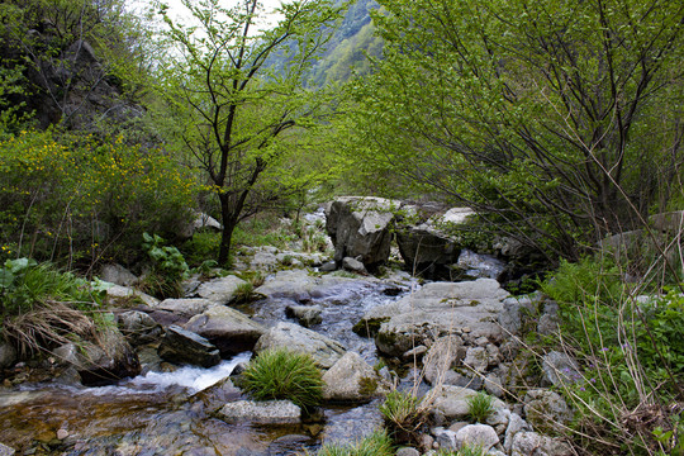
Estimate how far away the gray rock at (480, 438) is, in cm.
301.1
